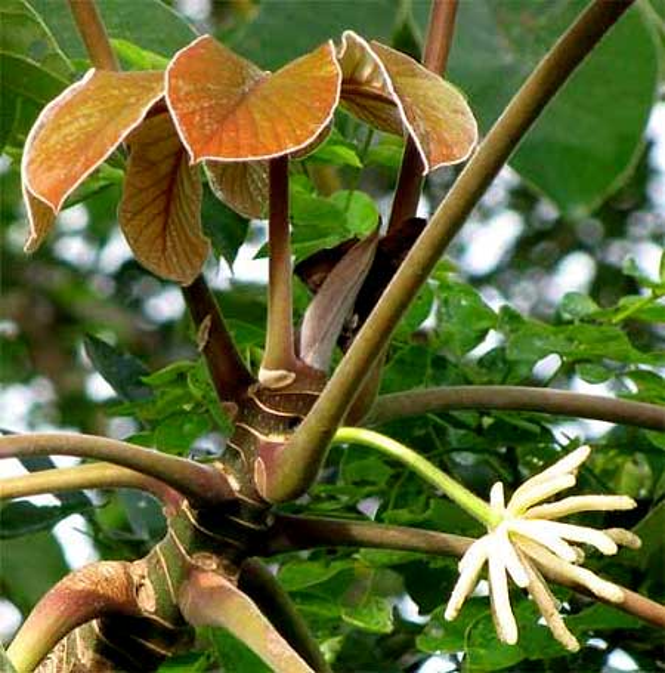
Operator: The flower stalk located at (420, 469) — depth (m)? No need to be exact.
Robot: 1.3
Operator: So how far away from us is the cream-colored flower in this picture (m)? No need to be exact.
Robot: 1.2
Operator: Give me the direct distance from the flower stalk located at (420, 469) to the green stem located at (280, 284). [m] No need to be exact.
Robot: 0.1
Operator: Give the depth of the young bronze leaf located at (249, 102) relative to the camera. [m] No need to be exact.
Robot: 1.2
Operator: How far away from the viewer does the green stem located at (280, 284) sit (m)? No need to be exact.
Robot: 1.3
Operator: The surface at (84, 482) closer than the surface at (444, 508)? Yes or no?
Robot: Yes
